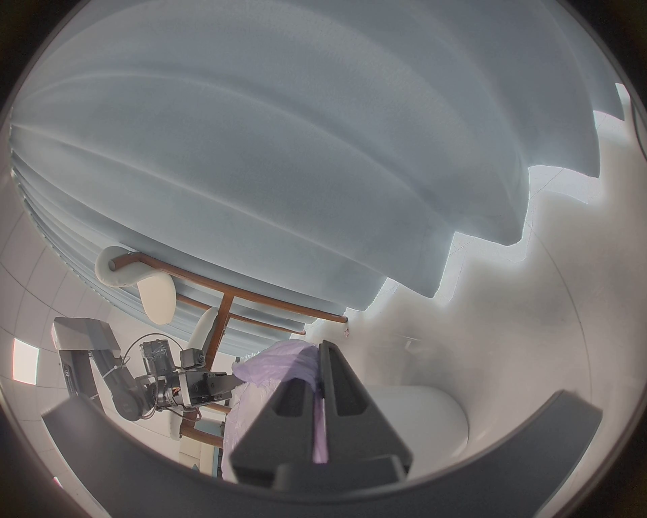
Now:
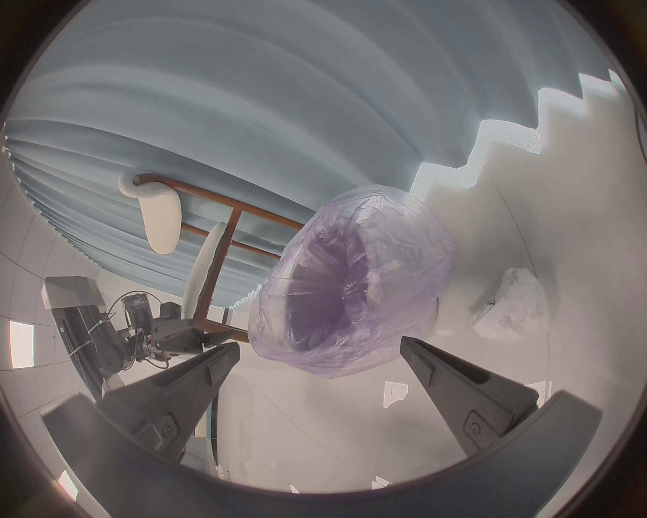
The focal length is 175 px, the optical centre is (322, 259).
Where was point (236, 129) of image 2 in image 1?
[209, 210]
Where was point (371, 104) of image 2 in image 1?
[387, 165]
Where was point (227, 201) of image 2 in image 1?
[216, 286]
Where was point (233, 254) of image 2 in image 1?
[235, 326]
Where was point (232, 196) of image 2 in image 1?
[221, 281]
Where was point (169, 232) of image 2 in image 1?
[163, 305]
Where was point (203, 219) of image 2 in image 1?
[198, 292]
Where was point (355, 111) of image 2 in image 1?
[363, 180]
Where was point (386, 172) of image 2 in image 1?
[411, 258]
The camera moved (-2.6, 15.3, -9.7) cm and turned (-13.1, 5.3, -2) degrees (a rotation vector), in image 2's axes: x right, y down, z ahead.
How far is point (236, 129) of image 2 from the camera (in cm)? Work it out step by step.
In image 1: (209, 210)
Lens distortion: too large to triangulate
Depth ≈ 33.6 cm
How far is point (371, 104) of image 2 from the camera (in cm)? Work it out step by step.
In image 1: (387, 165)
Lens distortion: too large to triangulate
Depth ≈ 28.4 cm
